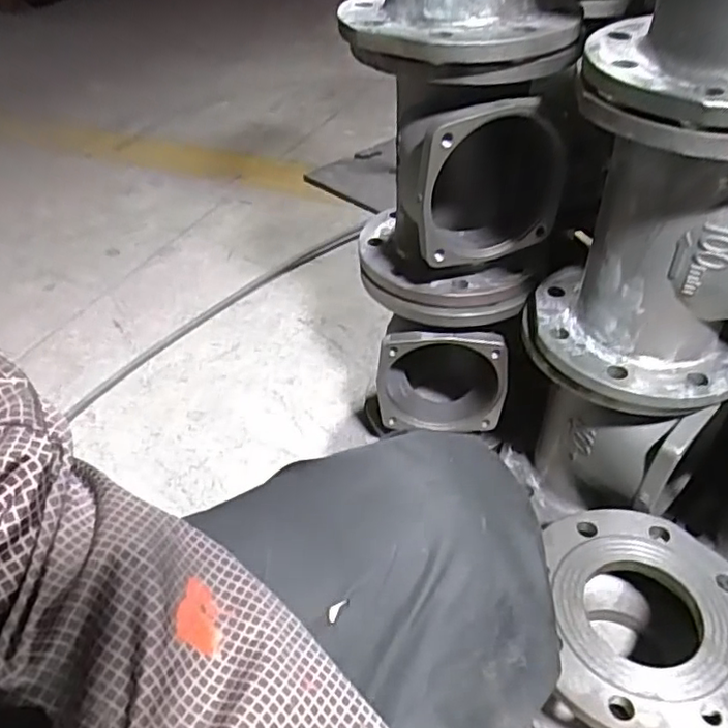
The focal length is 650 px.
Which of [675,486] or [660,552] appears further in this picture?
[675,486]

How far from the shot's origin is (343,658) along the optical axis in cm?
23.3

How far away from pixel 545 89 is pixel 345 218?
76.4 centimetres

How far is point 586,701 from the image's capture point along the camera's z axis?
51.5 centimetres

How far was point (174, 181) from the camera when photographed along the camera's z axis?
1.478 m

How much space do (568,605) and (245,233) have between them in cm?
92.6

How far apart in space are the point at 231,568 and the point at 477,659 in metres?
0.098

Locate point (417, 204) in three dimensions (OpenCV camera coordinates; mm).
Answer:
(48, -143, 587)

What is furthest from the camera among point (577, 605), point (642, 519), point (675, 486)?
point (675, 486)

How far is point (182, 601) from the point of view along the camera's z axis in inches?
8.51

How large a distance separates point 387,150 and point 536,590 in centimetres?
128.3

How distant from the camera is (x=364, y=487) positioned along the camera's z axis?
257mm

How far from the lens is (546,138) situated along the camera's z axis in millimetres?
597

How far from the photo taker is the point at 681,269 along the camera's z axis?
51.6cm

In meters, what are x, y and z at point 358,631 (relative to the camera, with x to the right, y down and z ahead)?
(-0.002, 0.095, 0.233)

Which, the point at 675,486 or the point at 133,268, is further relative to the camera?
the point at 133,268

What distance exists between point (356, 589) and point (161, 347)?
2.811 feet

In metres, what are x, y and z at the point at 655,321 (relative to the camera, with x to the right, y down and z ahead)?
(0.248, -0.037, 0.557)

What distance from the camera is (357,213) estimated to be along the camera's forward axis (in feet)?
4.154

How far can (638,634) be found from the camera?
0.671 meters

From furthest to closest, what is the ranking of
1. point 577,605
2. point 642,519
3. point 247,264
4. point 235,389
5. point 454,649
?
point 247,264, point 235,389, point 642,519, point 577,605, point 454,649

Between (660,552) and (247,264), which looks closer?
(660,552)

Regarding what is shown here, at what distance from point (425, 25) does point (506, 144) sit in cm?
13.8
